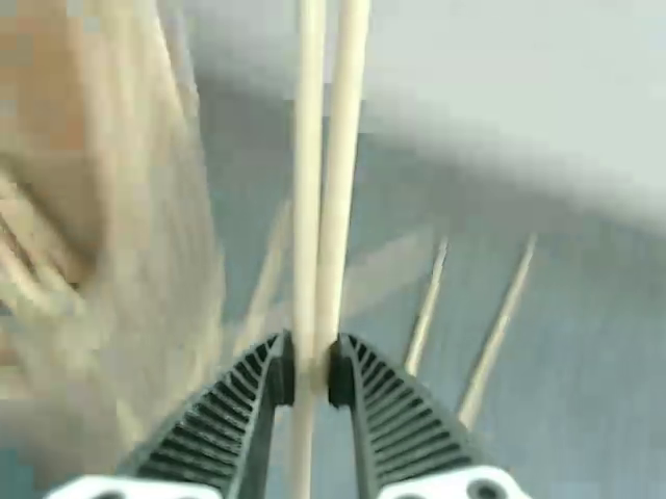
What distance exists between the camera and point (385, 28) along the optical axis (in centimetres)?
42.5

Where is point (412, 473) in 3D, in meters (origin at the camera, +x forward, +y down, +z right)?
(0.079, 0.038, 0.011)

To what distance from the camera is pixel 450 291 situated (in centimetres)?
40.8

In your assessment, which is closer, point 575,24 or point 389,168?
point 575,24

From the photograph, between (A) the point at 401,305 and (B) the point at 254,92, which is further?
(B) the point at 254,92

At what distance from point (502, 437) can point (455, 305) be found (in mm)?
110

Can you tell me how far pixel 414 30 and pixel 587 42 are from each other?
0.466 ft

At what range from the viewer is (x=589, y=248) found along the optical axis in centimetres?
45.8

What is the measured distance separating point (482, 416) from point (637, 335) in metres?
0.166

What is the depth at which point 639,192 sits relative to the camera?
0.462 m

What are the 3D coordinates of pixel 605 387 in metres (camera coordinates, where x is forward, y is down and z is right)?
(0.365, 0.107, 0.198)

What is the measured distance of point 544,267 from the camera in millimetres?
437

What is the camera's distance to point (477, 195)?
48.9cm

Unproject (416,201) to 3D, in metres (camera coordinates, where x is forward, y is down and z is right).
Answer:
(0.474, -0.048, 0.068)

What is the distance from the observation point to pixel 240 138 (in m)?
0.504

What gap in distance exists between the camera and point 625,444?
13.34 inches

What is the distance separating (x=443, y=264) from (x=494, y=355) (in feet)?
0.304

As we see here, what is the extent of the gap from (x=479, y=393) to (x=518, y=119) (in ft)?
0.848

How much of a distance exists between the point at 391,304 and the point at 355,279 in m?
0.039

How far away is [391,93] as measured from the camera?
18.44 inches

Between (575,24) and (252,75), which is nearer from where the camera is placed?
(575,24)
